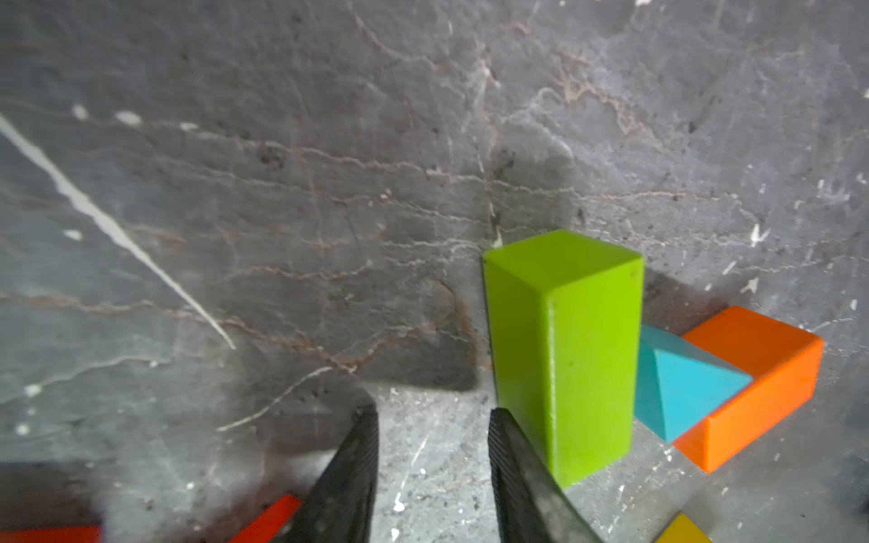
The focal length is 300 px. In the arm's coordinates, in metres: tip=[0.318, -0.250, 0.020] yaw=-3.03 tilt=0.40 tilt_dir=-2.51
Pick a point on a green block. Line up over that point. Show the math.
Green block: at (562, 279)
Where the gripper would land: (426, 417)
Offset right in the image ≈ 0.023 m
Offset up in the image ≈ 0.053 m
Image right, in the arm's axes = (cos(yaw), sin(yaw)) = (cos(-3.03), sin(-3.03)) = (-0.994, -0.111)
Image up, in the arm's axes = (-sin(yaw), cos(yaw)) = (0.111, -0.994)
Move = offset right × image right + offset up × image up = 0.023 × (-0.994, -0.111) + 0.053 × (0.111, -0.994) = (-0.017, -0.055) m
New position = tip + move = (0.318, -0.250) + (-0.017, -0.055) = (0.301, -0.305) m
Length of the move = √((-0.017)² + (-0.055)²) = 0.058 m
Lined up before moving (within 0.02 m)? 0.058 ≥ 0.02, so no
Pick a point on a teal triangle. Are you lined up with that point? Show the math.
Teal triangle: at (695, 381)
Where the gripper would land: (426, 417)
Offset right in the image ≈ 0.076 m
Offset up in the image ≈ 0.017 m
Image right, in the arm's axes = (cos(yaw), sin(yaw)) = (cos(-3.03), sin(-3.03)) = (-0.994, -0.111)
Image up, in the arm's axes = (-sin(yaw), cos(yaw)) = (0.111, -0.994)
Move = offset right × image right + offset up × image up = 0.076 × (-0.994, -0.111) + 0.017 × (0.111, -0.994) = (-0.074, -0.025) m
New position = tip + move = (0.318, -0.250) + (-0.074, -0.025) = (0.244, -0.275) m
Length of the move = √((-0.074)² + (-0.025)²) = 0.078 m
Lined up (within 0.02 m)? 0.078 ≥ 0.02, so no
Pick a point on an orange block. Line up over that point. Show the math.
Orange block: at (771, 349)
Where the gripper would land: (426, 417)
Offset right in the image ≈ 0.128 m
Offset up in the image ≈ 0.013 m
Image right, in the arm's axes = (cos(yaw), sin(yaw)) = (cos(-3.03), sin(-3.03)) = (-0.994, -0.111)
Image up, in the arm's axes = (-sin(yaw), cos(yaw)) = (0.111, -0.994)
Move = offset right × image right + offset up × image up = 0.128 × (-0.994, -0.111) + 0.013 × (0.111, -0.994) = (-0.126, -0.027) m
New position = tip + move = (0.318, -0.250) + (-0.126, -0.027) = (0.192, -0.277) m
Length of the move = √((-0.126)² + (-0.027)²) = 0.129 m
Lined up before moving (within 0.02 m)? 0.129 ≥ 0.02, so no
